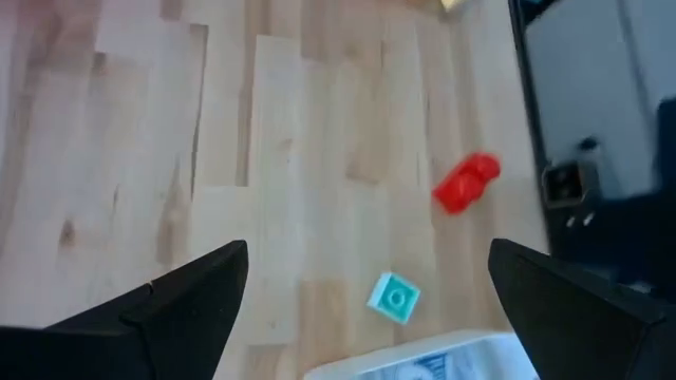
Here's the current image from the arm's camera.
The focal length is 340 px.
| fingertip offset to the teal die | Right: 3.6 centimeters, then down: 12.6 centimeters, then forward: 14.8 centimeters. |
